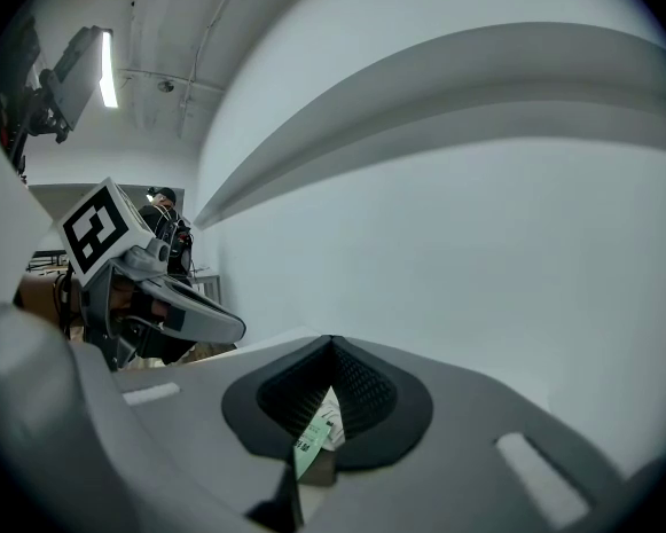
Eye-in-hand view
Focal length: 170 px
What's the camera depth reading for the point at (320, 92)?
32.1 centimetres
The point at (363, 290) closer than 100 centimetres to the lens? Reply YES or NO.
YES
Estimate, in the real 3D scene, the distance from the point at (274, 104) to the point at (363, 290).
75.8 centimetres
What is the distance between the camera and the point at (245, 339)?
128.8 centimetres
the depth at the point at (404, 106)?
33.4 centimetres
